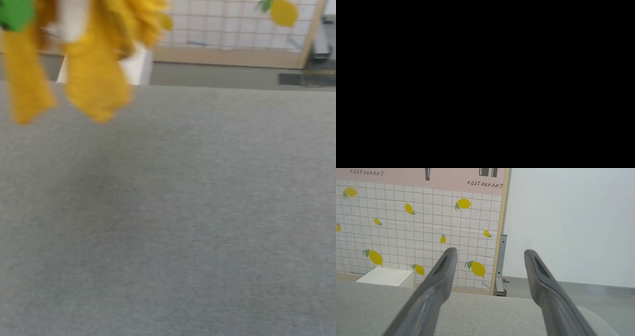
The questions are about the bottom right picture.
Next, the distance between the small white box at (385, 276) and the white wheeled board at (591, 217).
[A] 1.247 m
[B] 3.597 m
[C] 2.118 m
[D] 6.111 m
A
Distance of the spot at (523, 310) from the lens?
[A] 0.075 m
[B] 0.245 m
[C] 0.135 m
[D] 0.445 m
D
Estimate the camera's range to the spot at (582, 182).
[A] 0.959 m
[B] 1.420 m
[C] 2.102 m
A
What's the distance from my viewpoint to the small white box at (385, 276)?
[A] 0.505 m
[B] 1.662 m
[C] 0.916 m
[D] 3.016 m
C
